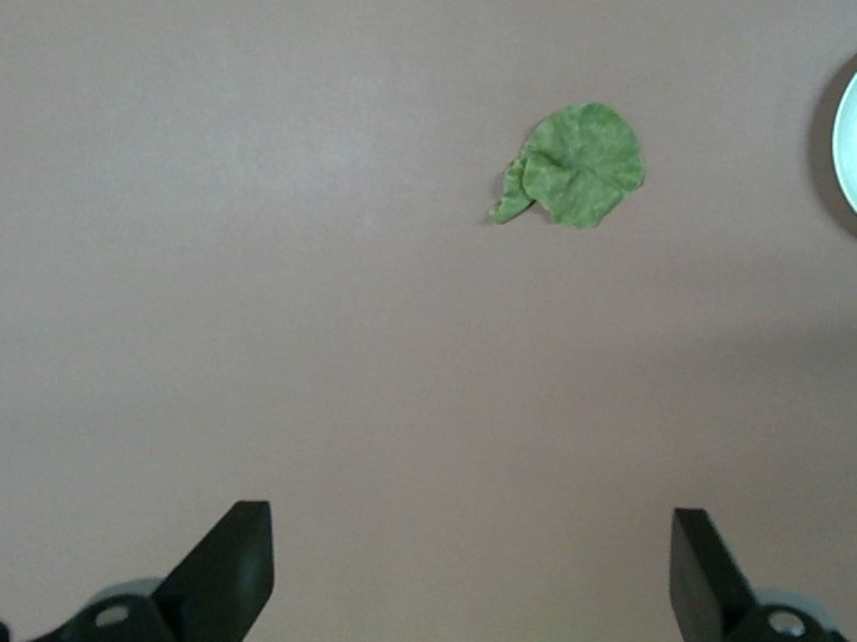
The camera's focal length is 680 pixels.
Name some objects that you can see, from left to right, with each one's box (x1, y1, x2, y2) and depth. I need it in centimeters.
green leaf: [491, 153, 535, 225], 63.5 cm
green leaf: [519, 103, 645, 228], 62.2 cm

